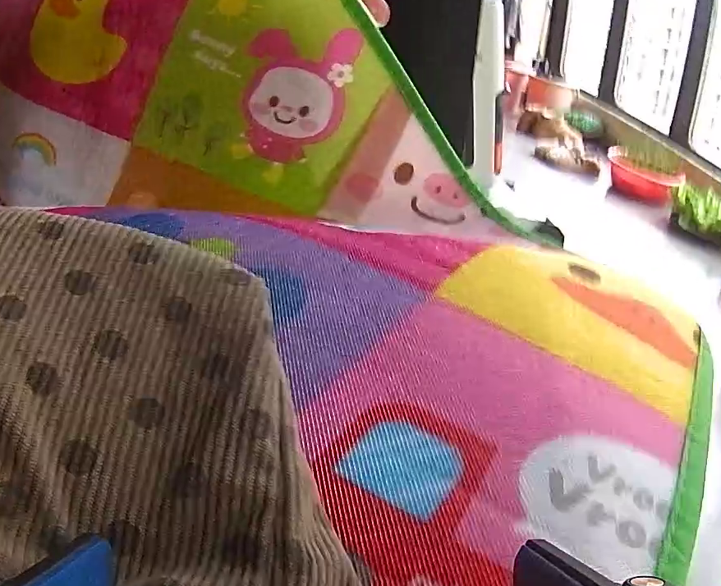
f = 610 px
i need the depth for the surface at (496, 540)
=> Somewhere near 174 millimeters.
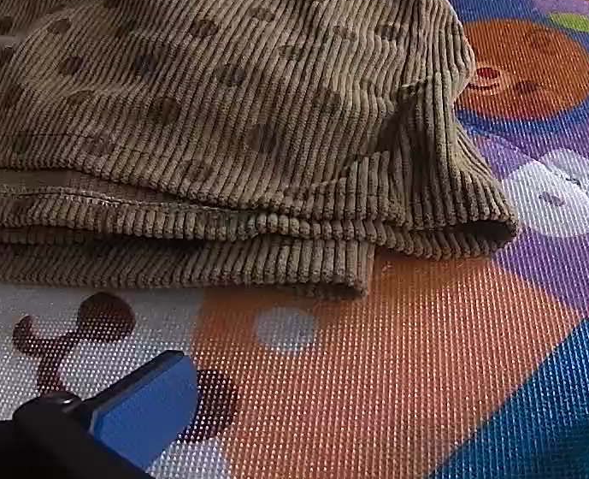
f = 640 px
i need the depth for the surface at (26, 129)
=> Somewhere near 199 millimeters.
